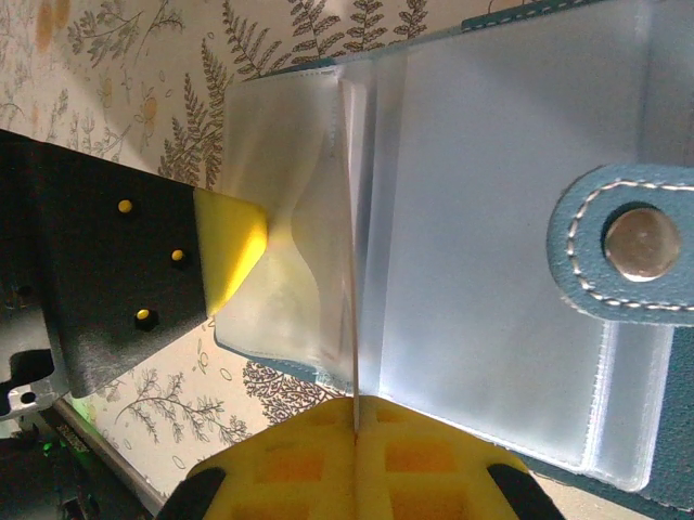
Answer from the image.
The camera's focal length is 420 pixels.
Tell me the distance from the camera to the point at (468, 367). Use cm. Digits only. 10.4
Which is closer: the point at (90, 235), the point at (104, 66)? point at (90, 235)
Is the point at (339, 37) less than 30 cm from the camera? yep
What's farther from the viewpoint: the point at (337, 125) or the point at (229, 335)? point at (229, 335)
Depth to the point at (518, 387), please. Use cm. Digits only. 9.7
